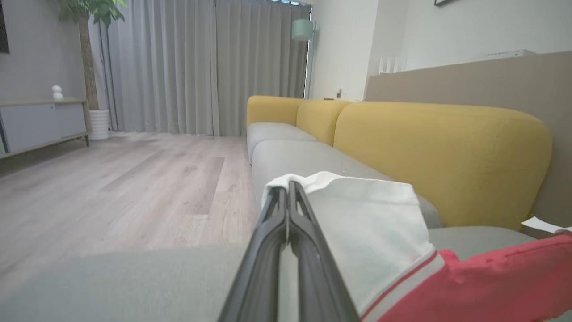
[request] Camera distance of the spot at (156, 48)? (Unit: cm)
[reply] around 307 cm
[request] hey which is further back, the spot at (266, 69) or the spot at (45, 201)
[reply] the spot at (266, 69)
[request] How much distance lies between the spot at (323, 64) and the spot at (156, 48), point to point? (Unit: cm)
[reply] around 239 cm
[request] Is the spot at (117, 117) at less than 200 cm from the camera? (yes/no)
[reply] no
[request] How far is it from the spot at (45, 201) over to the spot at (145, 112)? (Unit: cm)
[reply] around 249 cm
[request] Distance of the spot at (145, 112) from the lens? (Unit: cm)
[reply] around 328 cm
[request] Work out how far the spot at (96, 21) is from the camera's viewpoint. (Unit: cm)
[reply] around 223 cm
